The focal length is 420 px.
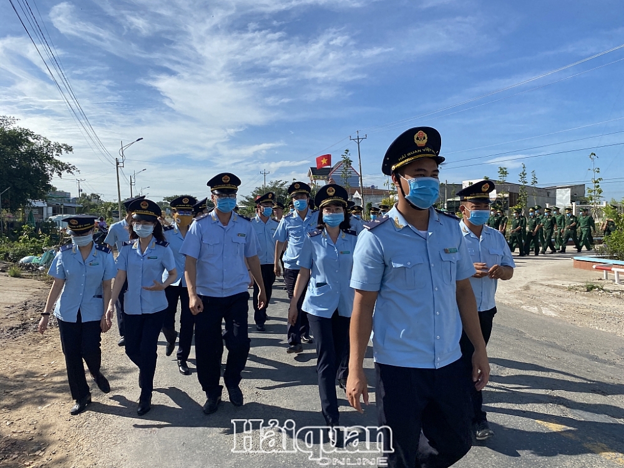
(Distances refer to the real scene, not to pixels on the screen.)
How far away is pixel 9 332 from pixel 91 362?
3.64 m

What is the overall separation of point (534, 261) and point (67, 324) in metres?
15.1

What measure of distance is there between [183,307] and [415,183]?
4.13 m

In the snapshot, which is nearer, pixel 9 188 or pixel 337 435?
pixel 337 435

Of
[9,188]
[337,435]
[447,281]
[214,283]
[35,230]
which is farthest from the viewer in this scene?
[9,188]

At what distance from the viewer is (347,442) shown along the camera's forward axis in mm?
3389

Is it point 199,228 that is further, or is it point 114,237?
point 114,237

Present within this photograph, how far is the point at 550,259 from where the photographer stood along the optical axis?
15.5m

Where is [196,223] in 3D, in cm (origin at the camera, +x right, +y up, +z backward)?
(-116, 10, -424)

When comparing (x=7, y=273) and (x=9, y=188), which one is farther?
(x=9, y=188)

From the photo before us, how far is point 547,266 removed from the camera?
13.5 m

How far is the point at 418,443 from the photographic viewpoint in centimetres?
226

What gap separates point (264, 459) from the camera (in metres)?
3.18

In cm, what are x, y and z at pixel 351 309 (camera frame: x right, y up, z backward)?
(36, -69, -386)

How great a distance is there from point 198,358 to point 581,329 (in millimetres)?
6008

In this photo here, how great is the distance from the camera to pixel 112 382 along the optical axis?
15.7 feet

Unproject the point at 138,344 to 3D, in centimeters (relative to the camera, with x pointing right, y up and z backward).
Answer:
(-177, -113, -430)

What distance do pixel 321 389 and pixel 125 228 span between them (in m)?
4.67

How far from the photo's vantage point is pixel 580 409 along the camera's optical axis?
3824 mm

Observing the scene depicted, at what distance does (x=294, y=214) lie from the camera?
6875 millimetres

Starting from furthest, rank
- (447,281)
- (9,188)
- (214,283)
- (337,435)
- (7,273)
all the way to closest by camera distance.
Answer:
(9,188) > (7,273) > (214,283) > (337,435) > (447,281)

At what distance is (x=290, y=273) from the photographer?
245 inches

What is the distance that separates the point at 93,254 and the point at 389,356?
3.39 m
